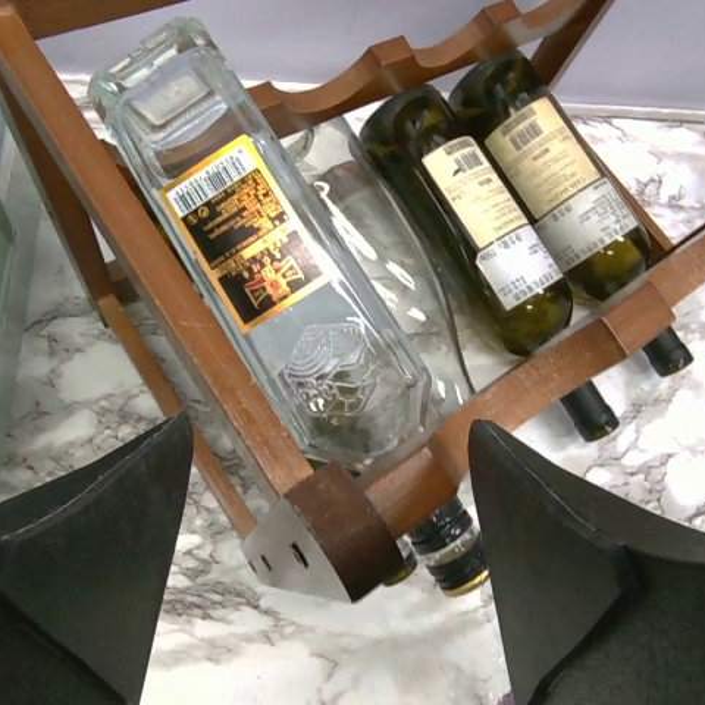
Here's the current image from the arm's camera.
[request] For 'the gripper does not have the green bottle labelled Primitivo at (588, 226) on its ___ side' to be inaccurate in the camera view, which word goes in the blank, right or left?
A. left
B. right
[reply] B
[request] Which way, right or left, should the green bottle labelled Primitivo at (588, 226) be pushed, as seen from the camera, to bring it to the middle of the picture?
A. right
B. left
[reply] B
